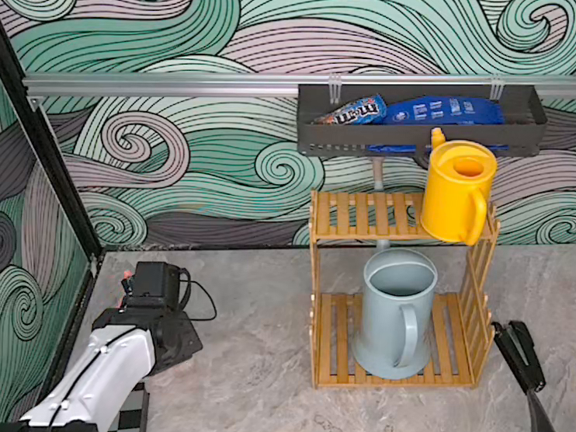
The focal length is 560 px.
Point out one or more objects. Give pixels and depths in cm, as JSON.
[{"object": "yellow watering can", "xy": [453, 209], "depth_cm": 79.2}, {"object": "m&m candy packet", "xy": [371, 111], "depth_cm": 93.2}, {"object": "black stapler", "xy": [516, 344], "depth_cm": 105.4}]
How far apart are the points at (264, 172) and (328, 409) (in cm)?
49.3
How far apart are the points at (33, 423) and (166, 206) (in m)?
0.765
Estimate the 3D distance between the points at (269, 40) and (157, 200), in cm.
42.0
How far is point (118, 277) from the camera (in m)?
1.187
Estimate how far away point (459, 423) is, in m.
0.972
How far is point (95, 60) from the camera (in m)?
0.955
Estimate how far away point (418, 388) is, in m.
1.008
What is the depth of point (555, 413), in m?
0.981
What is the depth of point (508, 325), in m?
1.081
